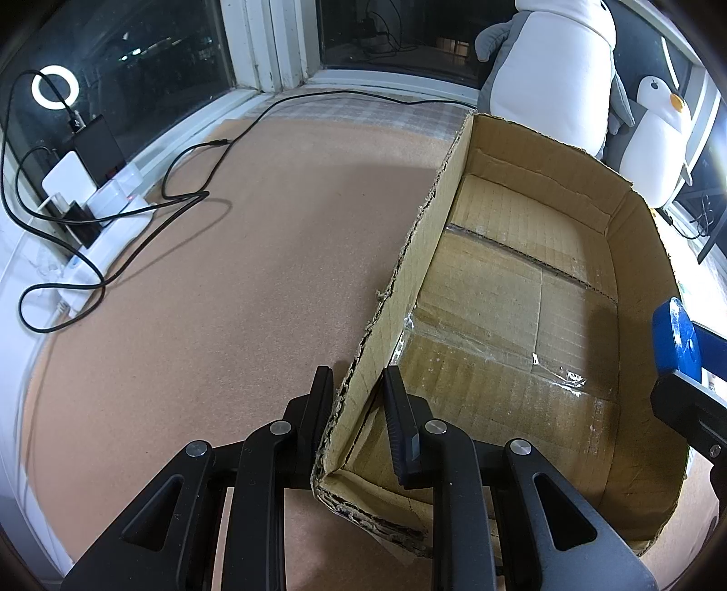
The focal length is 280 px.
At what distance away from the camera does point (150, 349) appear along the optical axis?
144mm

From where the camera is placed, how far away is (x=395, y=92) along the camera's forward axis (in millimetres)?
345

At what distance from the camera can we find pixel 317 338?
0.488ft

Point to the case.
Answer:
(677, 337)

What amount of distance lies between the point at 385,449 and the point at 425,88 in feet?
1.52

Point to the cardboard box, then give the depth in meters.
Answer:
(523,291), 0.156 meters

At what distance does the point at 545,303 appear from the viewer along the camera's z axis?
151 millimetres

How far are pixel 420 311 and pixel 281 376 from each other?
82 millimetres

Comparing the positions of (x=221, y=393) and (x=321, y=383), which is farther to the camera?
(x=221, y=393)

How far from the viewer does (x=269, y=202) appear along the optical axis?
207mm

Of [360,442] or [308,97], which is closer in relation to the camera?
[360,442]

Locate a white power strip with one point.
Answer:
(109,231)

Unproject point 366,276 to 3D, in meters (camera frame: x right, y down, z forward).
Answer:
(0.005, -0.016, 0.168)

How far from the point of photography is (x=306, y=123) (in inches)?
11.19

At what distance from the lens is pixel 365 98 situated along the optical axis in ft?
1.09

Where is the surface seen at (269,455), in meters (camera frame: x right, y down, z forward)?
(-0.024, 0.042, 0.066)

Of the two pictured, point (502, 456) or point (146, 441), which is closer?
point (502, 456)

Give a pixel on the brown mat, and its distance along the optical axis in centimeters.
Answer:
(227, 273), 17.3 centimeters

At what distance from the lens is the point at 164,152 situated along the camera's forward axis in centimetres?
25.6

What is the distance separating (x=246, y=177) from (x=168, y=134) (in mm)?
195

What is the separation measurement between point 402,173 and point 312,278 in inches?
5.10
